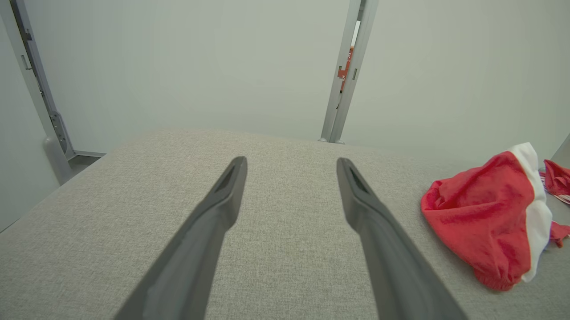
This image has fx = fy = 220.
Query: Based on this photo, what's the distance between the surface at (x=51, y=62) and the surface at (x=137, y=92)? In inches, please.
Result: 11 in
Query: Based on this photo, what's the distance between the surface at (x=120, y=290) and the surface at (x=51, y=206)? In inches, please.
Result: 7 in
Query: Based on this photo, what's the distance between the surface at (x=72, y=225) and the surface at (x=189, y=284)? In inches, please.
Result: 11 in
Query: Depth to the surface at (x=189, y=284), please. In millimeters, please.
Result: 57 mm
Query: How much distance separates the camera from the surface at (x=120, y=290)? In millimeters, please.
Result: 180 mm
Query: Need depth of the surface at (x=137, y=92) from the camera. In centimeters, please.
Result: 73 cm
